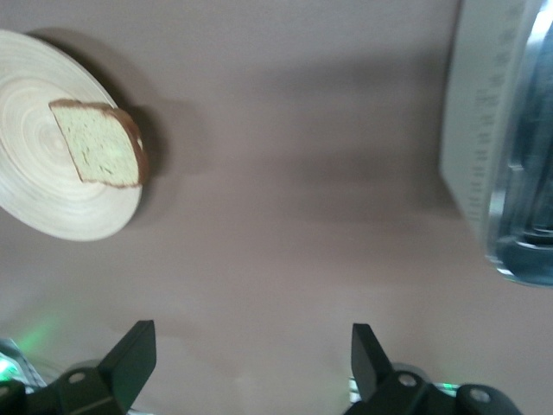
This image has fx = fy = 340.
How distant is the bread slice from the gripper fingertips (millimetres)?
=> 365 millimeters
